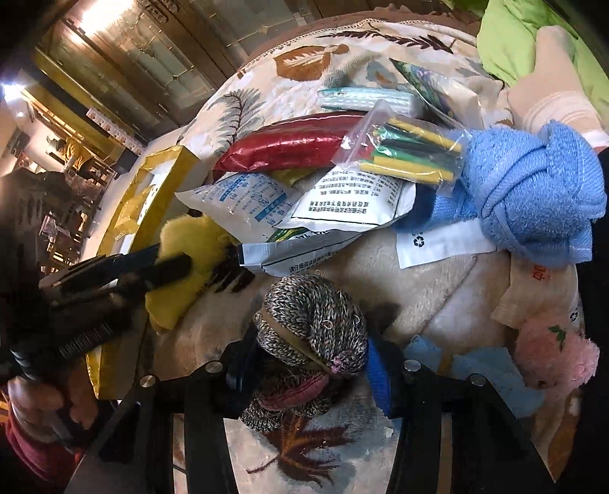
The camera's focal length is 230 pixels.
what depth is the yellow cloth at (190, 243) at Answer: approximately 15.8 centimetres
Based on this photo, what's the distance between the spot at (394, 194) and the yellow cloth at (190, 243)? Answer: approximately 14.1 centimetres
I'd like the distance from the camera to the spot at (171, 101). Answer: approximately 123.2 centimetres
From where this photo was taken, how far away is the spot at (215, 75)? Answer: approximately 96.0 centimetres
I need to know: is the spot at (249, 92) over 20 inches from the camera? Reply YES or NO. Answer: NO
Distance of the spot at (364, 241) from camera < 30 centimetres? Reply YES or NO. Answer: YES
